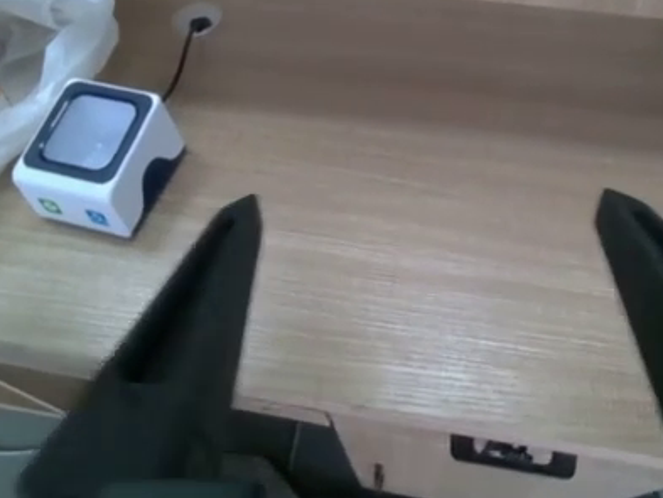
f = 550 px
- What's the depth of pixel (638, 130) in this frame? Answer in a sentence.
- That's 49.5 centimeters.
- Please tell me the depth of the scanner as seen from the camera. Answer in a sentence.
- That's 45.5 centimeters.
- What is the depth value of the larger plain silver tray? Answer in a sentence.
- I don't see a larger plain silver tray.
